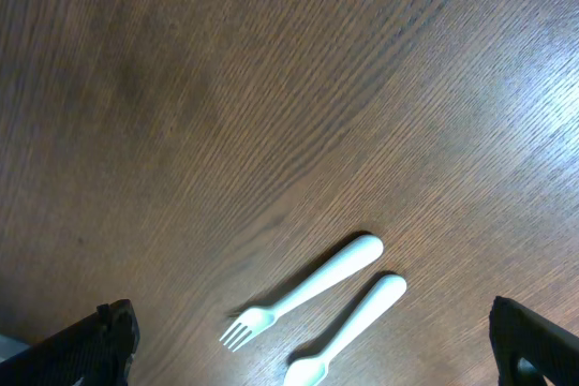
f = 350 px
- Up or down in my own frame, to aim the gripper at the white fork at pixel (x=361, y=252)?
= down
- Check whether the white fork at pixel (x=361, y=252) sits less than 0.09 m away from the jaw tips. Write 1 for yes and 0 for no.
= 0
